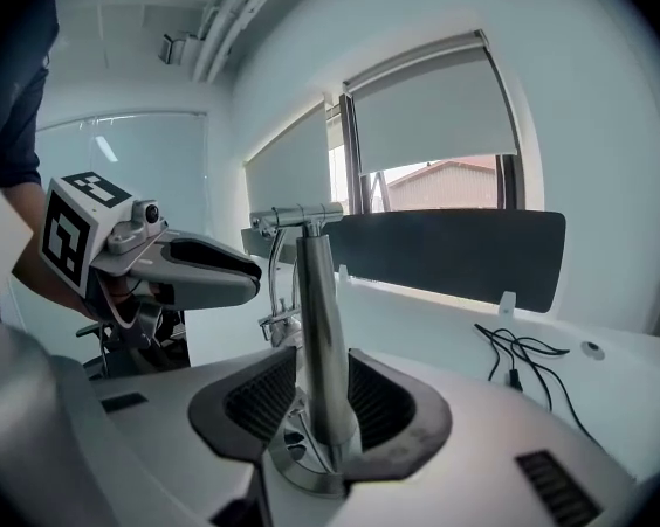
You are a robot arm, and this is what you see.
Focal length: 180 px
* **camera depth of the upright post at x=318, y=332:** 4.0 inches
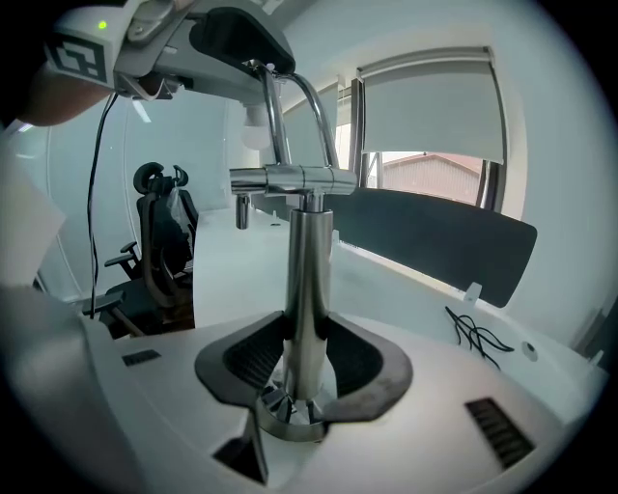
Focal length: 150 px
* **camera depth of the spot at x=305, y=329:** 3.2 inches
